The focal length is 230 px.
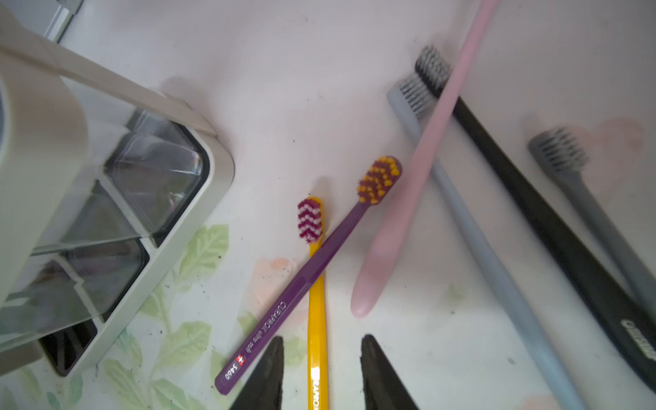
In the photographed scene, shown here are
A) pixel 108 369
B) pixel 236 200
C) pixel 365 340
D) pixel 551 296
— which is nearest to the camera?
pixel 365 340

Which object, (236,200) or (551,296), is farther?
(236,200)

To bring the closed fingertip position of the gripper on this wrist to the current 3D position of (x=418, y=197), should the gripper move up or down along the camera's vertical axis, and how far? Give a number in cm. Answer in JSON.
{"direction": "up", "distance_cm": 5.9}

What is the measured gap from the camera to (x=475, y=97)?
0.120 metres

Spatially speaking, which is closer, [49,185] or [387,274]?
[49,185]

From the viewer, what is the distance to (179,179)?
0.138 meters

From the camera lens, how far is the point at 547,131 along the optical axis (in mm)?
111

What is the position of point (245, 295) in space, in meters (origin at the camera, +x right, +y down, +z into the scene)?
(-0.054, 0.053, 0.161)

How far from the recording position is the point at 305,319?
0.486 feet

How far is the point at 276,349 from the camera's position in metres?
0.084

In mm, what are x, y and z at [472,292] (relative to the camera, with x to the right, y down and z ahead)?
(80, 39, 122)

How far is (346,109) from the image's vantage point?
13.8cm

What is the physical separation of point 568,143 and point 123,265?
26.2 centimetres

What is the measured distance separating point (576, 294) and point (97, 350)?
12.61 inches

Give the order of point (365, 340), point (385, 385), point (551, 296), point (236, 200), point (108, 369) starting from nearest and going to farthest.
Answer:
point (385, 385) → point (365, 340) → point (551, 296) → point (236, 200) → point (108, 369)

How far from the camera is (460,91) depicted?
0.390 feet

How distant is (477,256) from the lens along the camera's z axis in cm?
12.0

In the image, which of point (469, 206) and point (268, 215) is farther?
point (268, 215)

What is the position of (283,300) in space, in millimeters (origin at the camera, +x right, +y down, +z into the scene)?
(-23, 49, 140)

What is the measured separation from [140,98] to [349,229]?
127 millimetres

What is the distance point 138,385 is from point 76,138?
20.7 cm

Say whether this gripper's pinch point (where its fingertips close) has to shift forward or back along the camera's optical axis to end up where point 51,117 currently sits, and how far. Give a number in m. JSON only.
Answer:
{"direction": "back", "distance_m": 0.022}

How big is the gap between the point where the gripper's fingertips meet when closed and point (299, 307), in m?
0.056

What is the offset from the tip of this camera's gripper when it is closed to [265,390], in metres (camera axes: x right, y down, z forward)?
(-0.017, -0.003, -0.029)

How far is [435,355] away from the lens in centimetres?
12.8

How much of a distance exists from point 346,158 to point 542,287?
11.8 centimetres

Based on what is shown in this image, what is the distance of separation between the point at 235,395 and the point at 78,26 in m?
0.313
